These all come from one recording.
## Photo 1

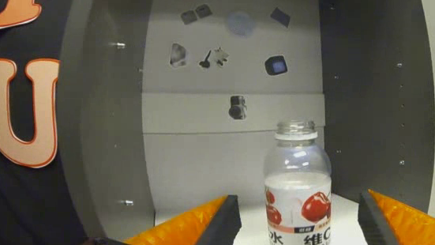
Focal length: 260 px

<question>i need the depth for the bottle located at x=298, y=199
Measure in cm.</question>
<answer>20.3 cm, roughly.</answer>
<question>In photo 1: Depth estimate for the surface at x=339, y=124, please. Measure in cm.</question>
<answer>Looks like 41.0 cm.</answer>
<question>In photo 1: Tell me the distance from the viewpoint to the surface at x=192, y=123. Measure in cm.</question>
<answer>It's 42.6 cm away.</answer>
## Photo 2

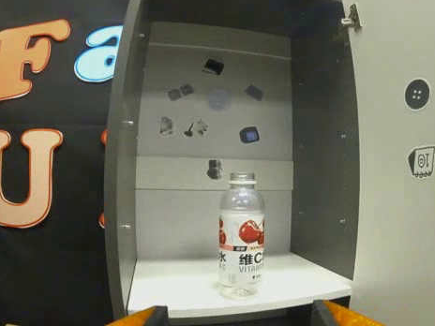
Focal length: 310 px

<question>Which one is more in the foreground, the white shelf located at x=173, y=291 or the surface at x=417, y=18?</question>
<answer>Going with the surface at x=417, y=18.</answer>
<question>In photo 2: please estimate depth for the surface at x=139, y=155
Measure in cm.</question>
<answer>Its depth is about 61.8 cm.</answer>
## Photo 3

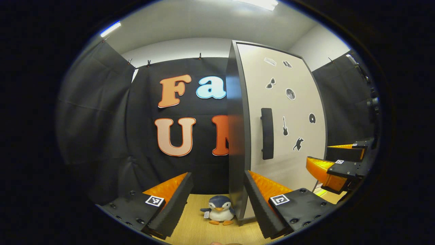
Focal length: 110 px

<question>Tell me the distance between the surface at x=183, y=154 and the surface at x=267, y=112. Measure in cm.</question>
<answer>61.5 cm</answer>
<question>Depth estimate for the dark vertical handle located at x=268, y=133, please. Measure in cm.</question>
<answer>The dark vertical handle located at x=268, y=133 sits about 23.6 cm away.</answer>
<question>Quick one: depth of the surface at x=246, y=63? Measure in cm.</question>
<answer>Roughly 29.7 cm.</answer>
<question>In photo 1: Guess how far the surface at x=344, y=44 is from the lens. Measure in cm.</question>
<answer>Estimated at 37.8 cm.</answer>
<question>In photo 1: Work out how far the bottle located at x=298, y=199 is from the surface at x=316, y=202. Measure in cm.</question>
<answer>Best guess: 1.7 cm.</answer>
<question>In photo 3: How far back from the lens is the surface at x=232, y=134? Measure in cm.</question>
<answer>Close to 46.8 cm.</answer>
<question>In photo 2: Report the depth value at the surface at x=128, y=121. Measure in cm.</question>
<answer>The surface at x=128, y=121 sits about 40.0 cm away.</answer>
